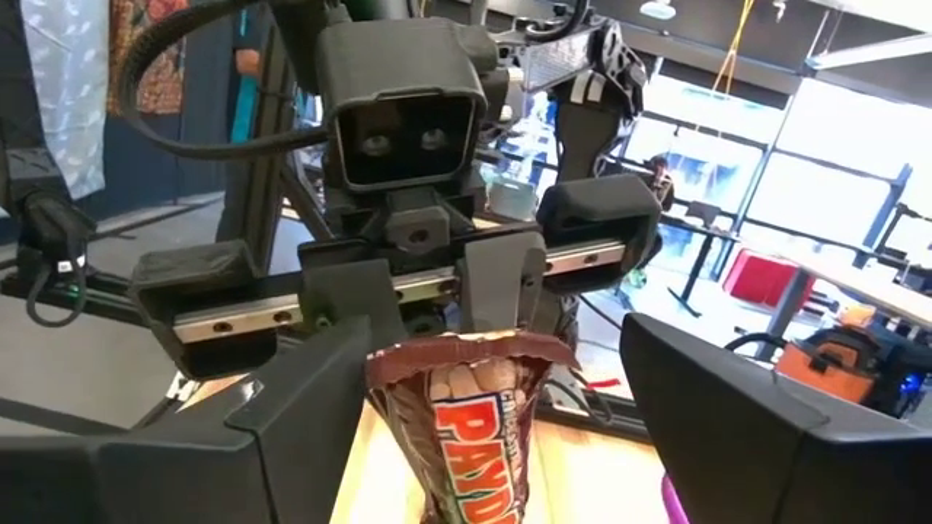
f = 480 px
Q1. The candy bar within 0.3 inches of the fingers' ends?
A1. No.

